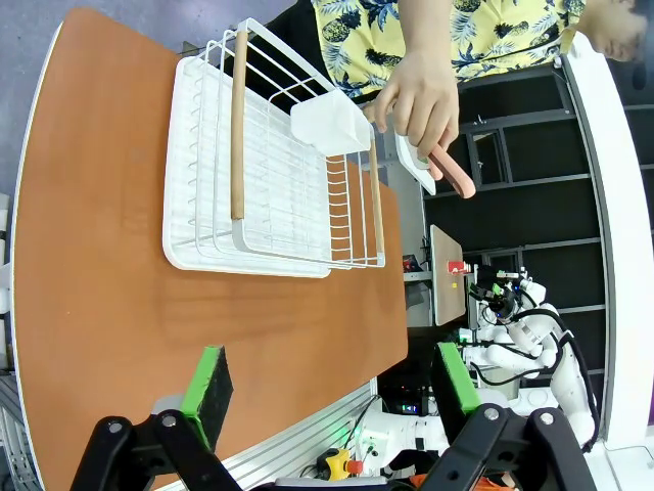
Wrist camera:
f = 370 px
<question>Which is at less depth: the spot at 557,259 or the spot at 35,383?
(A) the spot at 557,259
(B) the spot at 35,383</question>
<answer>(B)</answer>
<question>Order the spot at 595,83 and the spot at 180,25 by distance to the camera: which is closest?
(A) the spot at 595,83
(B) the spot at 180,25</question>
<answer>(B)</answer>
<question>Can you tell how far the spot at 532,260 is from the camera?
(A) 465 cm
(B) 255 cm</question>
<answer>(A)</answer>
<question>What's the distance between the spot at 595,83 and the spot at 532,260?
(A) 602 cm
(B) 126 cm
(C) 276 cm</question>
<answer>(C)</answer>
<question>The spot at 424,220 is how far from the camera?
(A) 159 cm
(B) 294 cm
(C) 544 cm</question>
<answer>(C)</answer>
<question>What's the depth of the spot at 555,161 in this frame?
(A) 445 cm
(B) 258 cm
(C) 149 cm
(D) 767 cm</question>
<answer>(A)</answer>
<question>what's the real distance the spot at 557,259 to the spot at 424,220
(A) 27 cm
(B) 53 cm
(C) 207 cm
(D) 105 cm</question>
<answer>(C)</answer>
